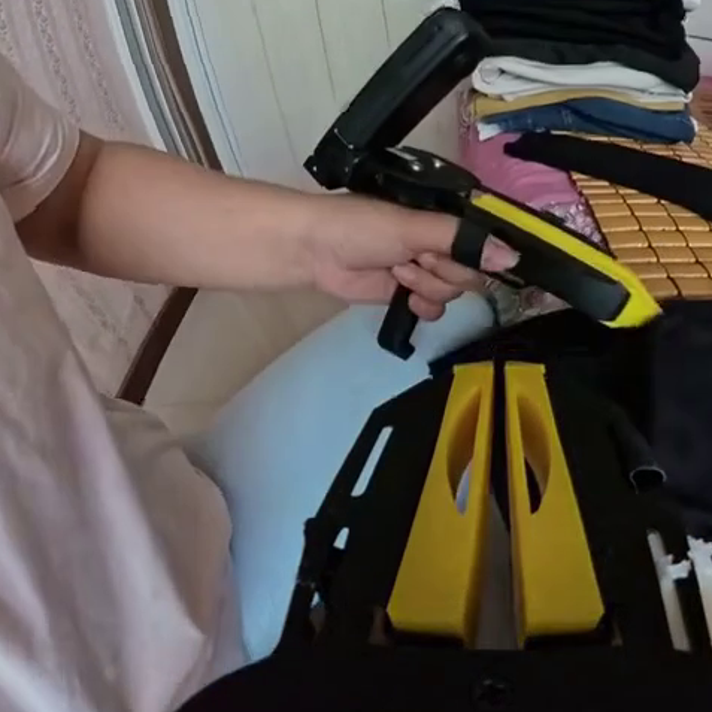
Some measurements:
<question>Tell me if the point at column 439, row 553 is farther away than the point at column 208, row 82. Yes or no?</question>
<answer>no</answer>
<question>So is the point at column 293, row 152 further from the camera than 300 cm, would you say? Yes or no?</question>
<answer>no</answer>
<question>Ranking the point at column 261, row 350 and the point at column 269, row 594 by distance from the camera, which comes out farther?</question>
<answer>point at column 261, row 350</answer>
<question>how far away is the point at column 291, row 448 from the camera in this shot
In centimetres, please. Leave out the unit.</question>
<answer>36.4</answer>
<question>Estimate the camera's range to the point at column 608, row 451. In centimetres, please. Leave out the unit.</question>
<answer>7.4</answer>
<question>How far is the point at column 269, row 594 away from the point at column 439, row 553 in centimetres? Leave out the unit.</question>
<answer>33.3</answer>
